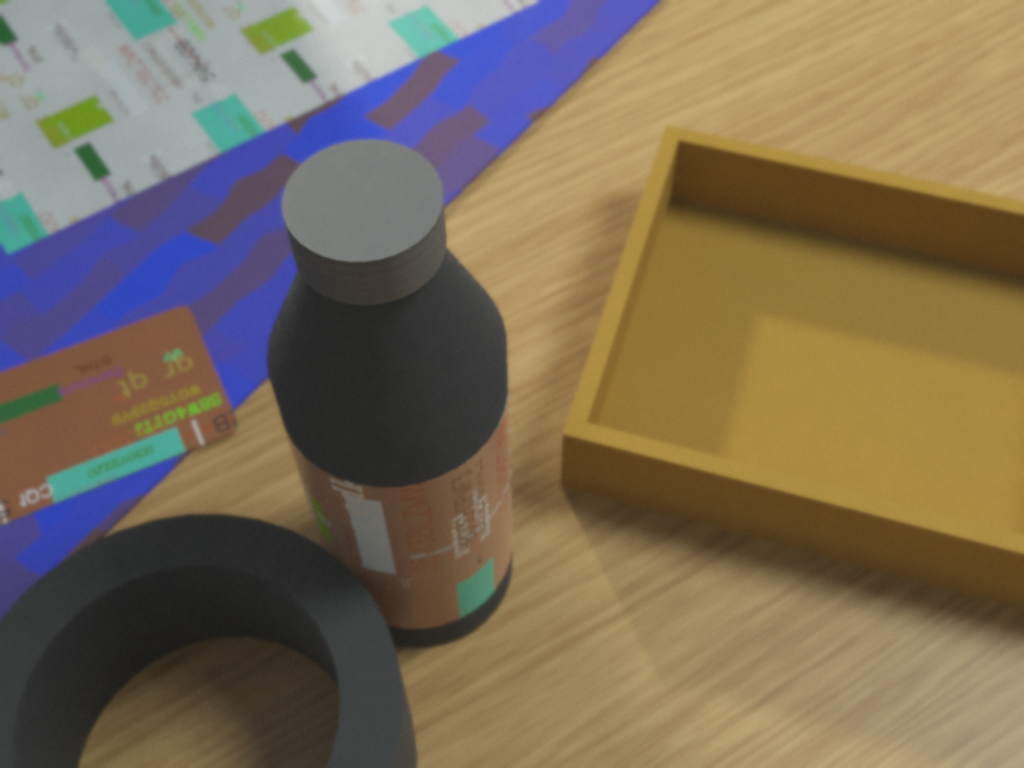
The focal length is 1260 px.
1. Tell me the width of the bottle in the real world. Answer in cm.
5.0 centimeters
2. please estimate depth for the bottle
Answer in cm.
25.3 centimeters
